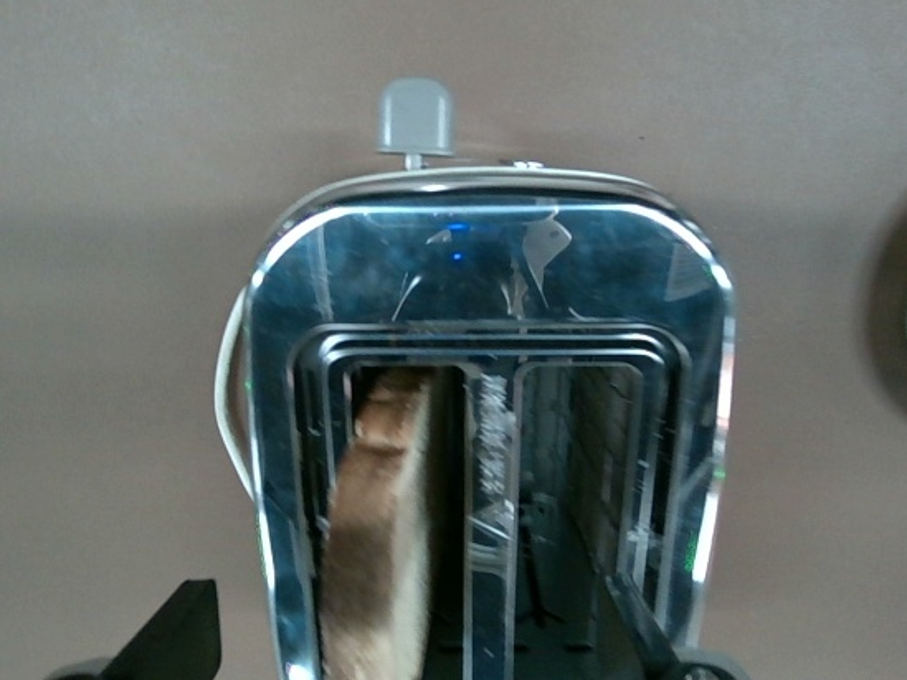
Q1. The slice at (377, 573) sideways from the fingers: how far?
A1. Roughly 9 mm to the left.

Q2. I'm the arm. In my wrist camera, how far is the slice at (377, 573) above or below where I'm pointing?
A2. Nudge it 4 mm up.

Q3. What is the depth value of the slice at (377, 573)?
A3. It's about 165 mm away.

